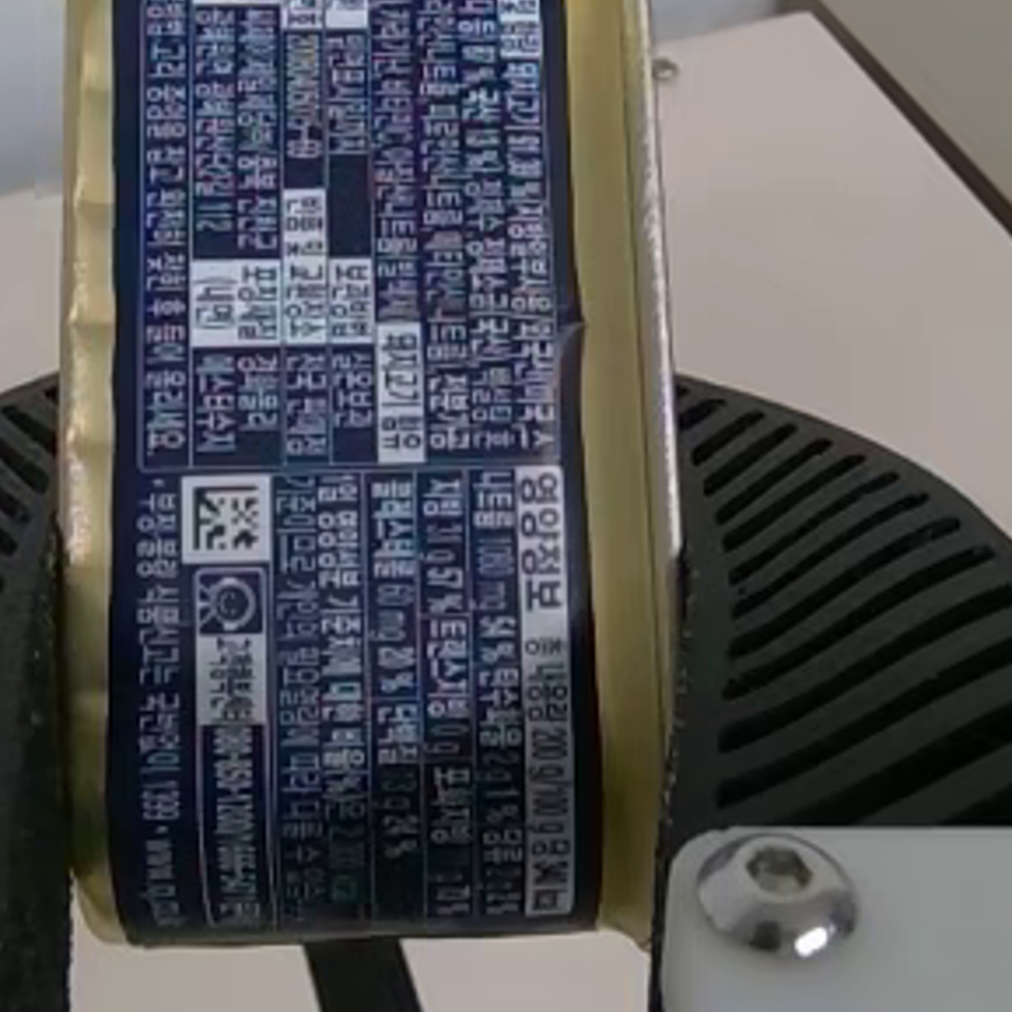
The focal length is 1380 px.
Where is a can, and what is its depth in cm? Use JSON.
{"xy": [362, 439], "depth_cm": 10.1}
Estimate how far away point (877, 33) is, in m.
0.608
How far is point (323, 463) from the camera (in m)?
0.101
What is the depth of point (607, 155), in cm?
10.5
